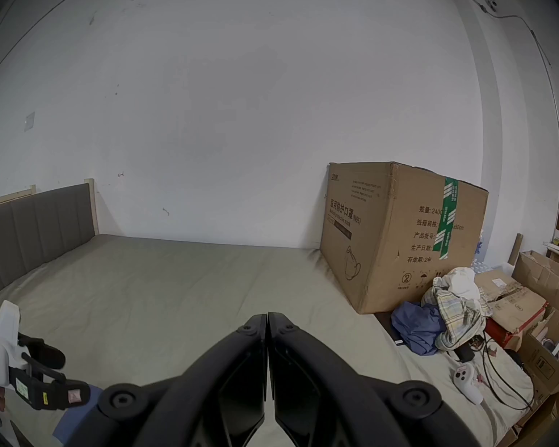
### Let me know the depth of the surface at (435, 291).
525 mm

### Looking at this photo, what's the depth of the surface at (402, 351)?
438 mm

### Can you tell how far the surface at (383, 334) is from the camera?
518 mm

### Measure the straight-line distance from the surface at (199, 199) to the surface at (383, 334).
1070 mm

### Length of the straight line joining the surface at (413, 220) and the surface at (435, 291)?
252 mm

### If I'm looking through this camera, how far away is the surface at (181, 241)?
1108 mm

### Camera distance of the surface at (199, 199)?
1095 mm

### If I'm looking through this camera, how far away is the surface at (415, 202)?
528 mm

